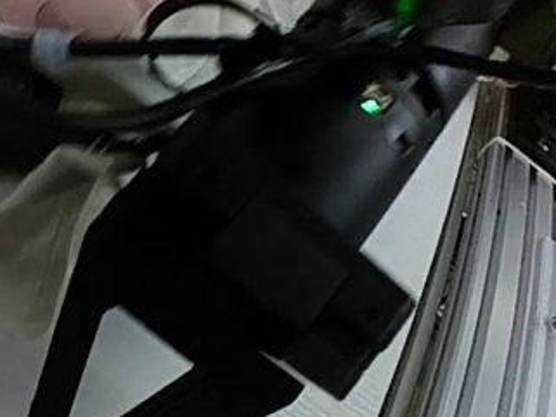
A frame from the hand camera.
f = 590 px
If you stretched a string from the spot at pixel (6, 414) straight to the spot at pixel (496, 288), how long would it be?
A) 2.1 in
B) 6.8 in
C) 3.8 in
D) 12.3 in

D) 12.3 in

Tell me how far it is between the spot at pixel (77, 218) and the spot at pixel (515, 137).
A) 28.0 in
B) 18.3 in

B) 18.3 in

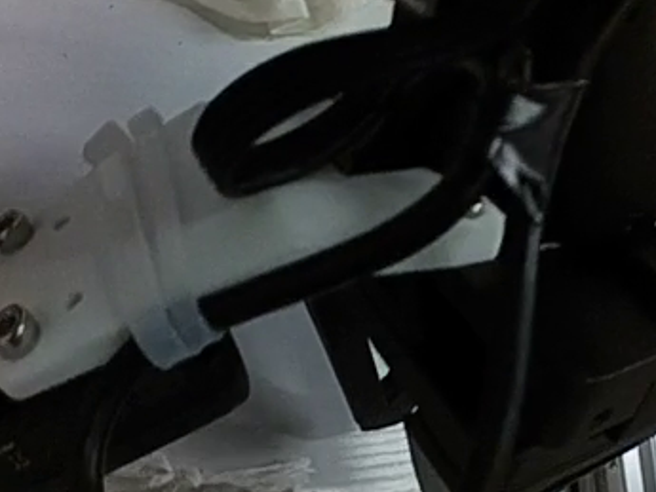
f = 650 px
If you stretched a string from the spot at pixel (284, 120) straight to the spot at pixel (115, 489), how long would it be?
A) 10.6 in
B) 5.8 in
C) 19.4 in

B) 5.8 in

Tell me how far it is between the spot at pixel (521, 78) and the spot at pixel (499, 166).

0.4 in

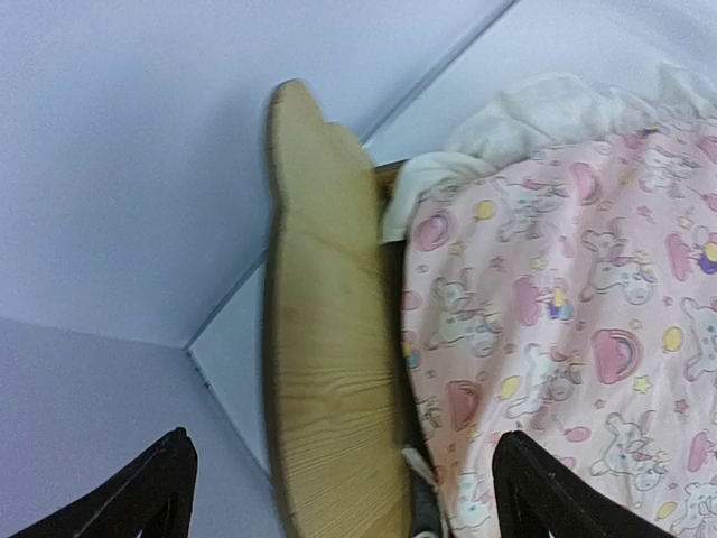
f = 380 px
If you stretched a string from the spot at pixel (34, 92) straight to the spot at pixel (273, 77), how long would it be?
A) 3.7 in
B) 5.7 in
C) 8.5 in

C) 8.5 in

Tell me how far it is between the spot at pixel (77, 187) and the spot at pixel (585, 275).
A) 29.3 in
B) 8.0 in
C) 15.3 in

C) 15.3 in

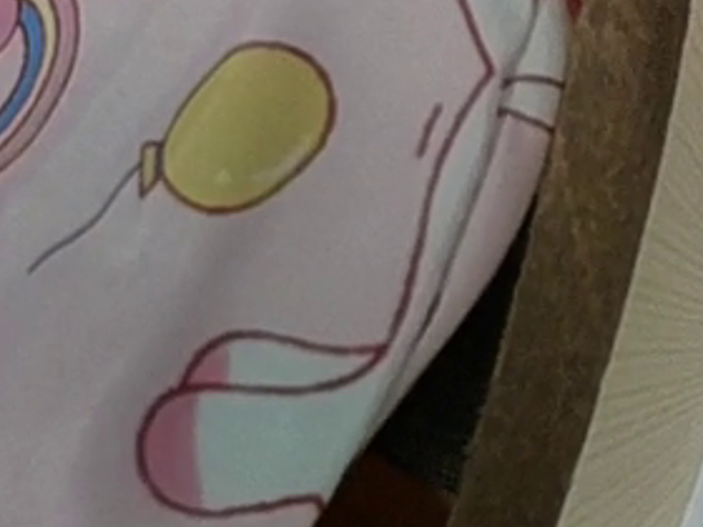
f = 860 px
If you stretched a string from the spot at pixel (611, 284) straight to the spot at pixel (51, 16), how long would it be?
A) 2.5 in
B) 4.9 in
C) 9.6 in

A) 2.5 in

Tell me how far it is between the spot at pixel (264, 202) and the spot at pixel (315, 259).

0.3 in

